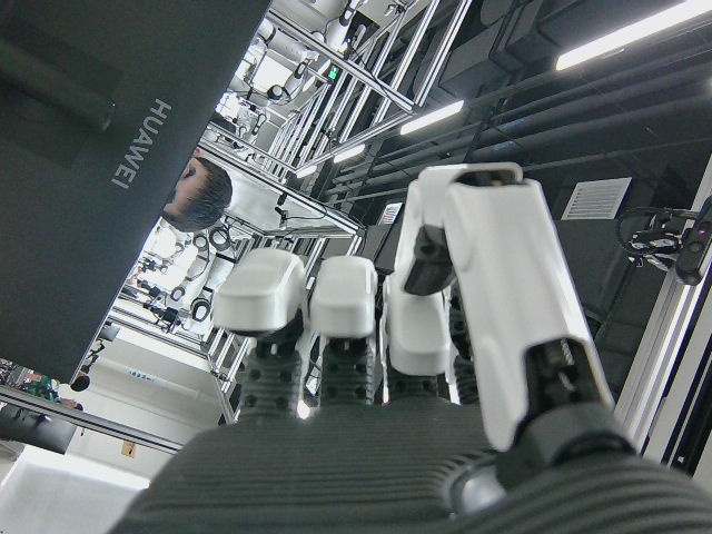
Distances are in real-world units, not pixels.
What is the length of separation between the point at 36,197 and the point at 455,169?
54.8 centimetres

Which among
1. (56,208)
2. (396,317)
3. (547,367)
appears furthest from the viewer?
(56,208)

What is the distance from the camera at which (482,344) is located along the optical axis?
102mm

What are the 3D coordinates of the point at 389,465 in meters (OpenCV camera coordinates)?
(0.006, 0.039, 0.102)

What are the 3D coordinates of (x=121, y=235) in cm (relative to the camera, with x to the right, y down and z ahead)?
(-25.3, -3.8, 55.5)

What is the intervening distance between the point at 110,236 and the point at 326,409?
50.1 cm

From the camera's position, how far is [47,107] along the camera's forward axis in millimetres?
541

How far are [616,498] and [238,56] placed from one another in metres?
0.617

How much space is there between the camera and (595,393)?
0.298 ft

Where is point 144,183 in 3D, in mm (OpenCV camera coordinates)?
(-233, -96, 563)

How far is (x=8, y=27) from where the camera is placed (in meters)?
0.534

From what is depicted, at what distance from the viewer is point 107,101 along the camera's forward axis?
505mm

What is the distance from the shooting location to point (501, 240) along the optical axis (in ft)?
0.351

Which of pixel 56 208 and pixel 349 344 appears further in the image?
pixel 56 208

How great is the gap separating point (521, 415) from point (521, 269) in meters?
0.028

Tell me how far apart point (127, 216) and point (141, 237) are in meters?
0.027

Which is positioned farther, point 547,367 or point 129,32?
point 129,32

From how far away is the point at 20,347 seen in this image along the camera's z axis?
0.527 m

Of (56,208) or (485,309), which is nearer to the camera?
(485,309)

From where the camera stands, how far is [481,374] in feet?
0.339

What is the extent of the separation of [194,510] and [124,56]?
0.589 metres

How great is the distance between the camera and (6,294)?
20.70 inches

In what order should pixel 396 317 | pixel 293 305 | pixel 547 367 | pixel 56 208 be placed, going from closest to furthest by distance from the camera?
pixel 547 367
pixel 293 305
pixel 396 317
pixel 56 208
